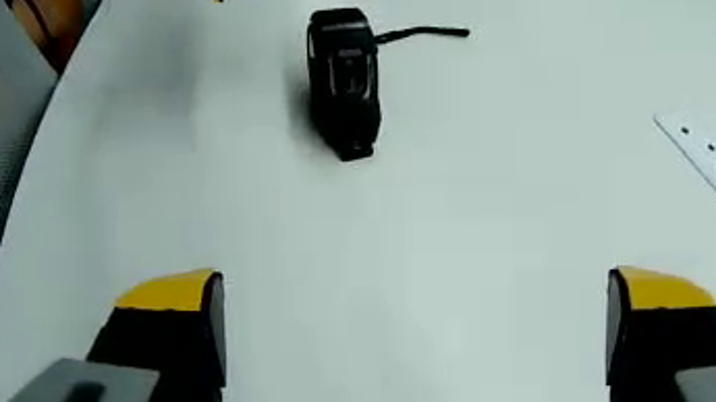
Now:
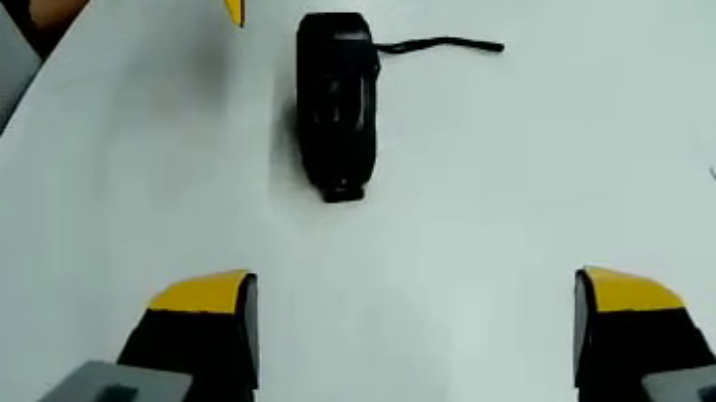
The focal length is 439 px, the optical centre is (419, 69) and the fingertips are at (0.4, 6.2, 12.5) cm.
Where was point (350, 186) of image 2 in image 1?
[363, 145]
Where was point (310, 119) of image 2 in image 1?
[326, 92]
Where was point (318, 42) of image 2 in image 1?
[324, 31]
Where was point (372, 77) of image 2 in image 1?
[374, 55]
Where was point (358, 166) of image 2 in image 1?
[367, 130]
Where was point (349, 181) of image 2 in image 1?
[361, 142]
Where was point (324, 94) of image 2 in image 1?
[342, 67]
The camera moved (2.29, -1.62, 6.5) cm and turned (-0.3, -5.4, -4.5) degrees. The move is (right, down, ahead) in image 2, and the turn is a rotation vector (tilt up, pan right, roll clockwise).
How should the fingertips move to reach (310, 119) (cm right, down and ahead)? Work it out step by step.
In image 1: (326, 92)
Lens distortion: small
Corrected for the turn = (326, 92) rotated by (0.3, 5.4, 4.5) degrees = (367, 84)
Disparity in x = 367 − 310 = 57 px
Pixels from centre = 367 − 419 = -52 px
Depth = (focal length × move right − pixels from centre × move ahead) ÷ disparity = (439 × 2.29 − (-52) × 6.5) ÷ 57 = (1005.31 − (-338)) ÷ 57 = 1343.31 ÷ 57 = 23.6 cm
Right of the camera ≈ -6.0 cm
Down from the camera ≈ 2.8 cm
From the fingertips = (right, down, depth) − fingertips = (-6.0, 2.8, 23.6) − (0.4, 6.2, 12.5) = (-6.4, -3.4, 11.1) cm
Between the fingers? no
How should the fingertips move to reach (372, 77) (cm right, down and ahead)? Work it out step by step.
In image 1: (374, 55)
Lens distortion: small
Corrected for the turn = (374, 55) rotated by (0.3, 5.4, 4.5) degrees = (417, 51)
Disparity in x = 417 − 372 = 45 px
Pixels from centre = 417 − 419 = -2 px
Depth = (focal length × move right − pixels from centre × move ahead) ÷ disparity = (439 × 2.29 − (-2) × 6.5) ÷ 45 = (1005.31 − (-13)) ÷ 45 = 1018.31 ÷ 45 = 22.6 cm
Right of the camera = (x − centre x) × depth ÷ focal length = (372 − 419) × 22.6 ÷ 439 = -2.4 cm
Down from the camera = (y − centre y) × depth ÷ focal length = (77 − 69) × 22.6 ÷ 439 = 0.4 cm
From the fingertips = (right, down, depth) − fingertips = (-2.4, 0.4, 22.6) − (0.4, 6.2, 12.5) = (-2.8, -5.8, 10.1) cm
Between the fingers? no
